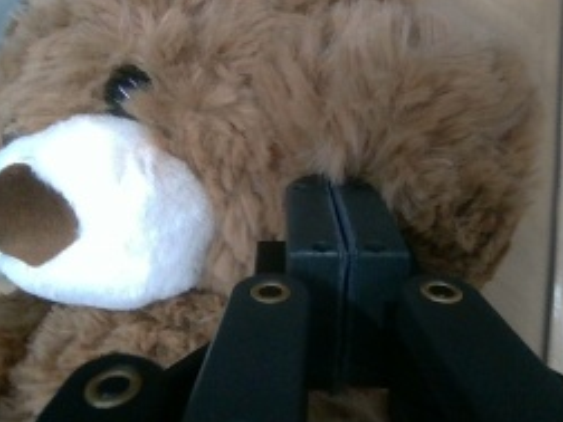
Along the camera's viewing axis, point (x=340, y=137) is 0.102 meters out.
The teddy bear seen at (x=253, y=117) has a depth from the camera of 0.119 meters.
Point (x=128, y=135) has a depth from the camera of 0.114 meters.
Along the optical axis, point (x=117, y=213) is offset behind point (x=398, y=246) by 0.028 meters.
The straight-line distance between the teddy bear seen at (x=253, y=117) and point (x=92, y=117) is 0.039 meters.
